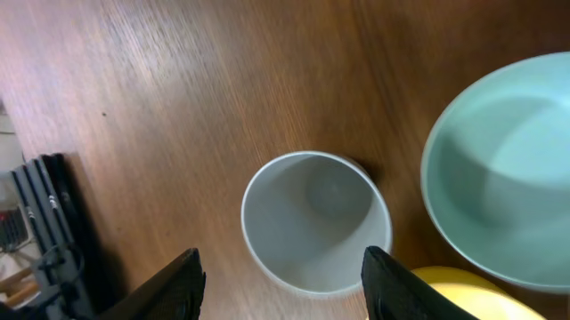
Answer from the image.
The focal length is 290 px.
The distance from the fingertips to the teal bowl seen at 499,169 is 17.4 cm.
